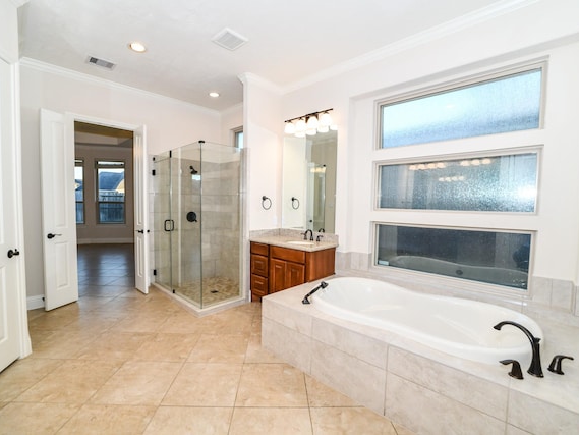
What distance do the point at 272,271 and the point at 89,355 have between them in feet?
6.08

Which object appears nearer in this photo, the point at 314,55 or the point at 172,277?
the point at 314,55

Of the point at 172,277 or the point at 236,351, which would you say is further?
the point at 172,277

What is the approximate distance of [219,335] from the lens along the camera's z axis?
258 cm

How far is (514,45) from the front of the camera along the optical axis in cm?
211

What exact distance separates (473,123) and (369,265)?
1719 mm

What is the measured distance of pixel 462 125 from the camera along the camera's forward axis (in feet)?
8.33

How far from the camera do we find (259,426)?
5.03ft

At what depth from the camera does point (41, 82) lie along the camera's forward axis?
120 inches

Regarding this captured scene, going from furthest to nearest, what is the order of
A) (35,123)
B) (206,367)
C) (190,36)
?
(35,123), (190,36), (206,367)

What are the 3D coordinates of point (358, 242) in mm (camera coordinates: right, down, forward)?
(811, 301, 3147)

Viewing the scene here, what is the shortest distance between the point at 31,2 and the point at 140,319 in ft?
9.75

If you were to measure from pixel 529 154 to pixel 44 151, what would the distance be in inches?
187

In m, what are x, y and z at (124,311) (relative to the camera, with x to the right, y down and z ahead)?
(-1.94, 1.10, 3.07)

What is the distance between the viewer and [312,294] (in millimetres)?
2329

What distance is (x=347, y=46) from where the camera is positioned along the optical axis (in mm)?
2700

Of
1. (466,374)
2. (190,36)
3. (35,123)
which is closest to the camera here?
(466,374)

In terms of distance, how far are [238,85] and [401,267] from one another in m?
3.11

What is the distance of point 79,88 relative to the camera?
3.31 m

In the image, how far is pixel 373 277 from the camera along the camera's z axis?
291 centimetres

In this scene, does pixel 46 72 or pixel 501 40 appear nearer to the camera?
pixel 501 40

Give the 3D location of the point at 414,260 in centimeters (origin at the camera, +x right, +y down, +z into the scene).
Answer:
(134, 46, 289)

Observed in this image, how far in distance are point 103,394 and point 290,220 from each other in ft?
8.63
